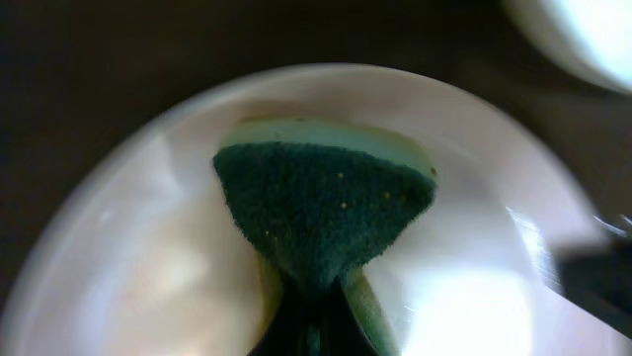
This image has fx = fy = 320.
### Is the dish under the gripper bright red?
No, the dish is white or very pale.

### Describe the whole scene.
A dark gripper at the bottom of the view pinches a soft sponge with a dark green top and a paler yellowish side. Beneath it is a round, pale dish on a dark surface. Part of another white object shows in the top right corner, and a dark shape sits at the right edge.

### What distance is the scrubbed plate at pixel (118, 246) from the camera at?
roughly 9.9 centimetres

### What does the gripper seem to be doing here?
Wiping or scrubbing a dish

